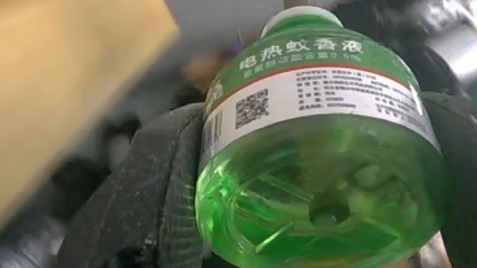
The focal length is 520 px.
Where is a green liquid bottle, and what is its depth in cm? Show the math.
Location: (316, 167)
Opposite edges: (202, 133), (440, 156)
Span in the image = sqrt((440 - 202)**2 + (156 - 133)**2) = 239 px
Actual span ~ 3.8 cm
Depth = focal length * actual span / span in the image = 520 * 3.8 / 239 = 8.3 cm
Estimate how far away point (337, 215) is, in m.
0.09
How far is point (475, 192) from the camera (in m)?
0.07
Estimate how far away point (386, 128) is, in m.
0.08
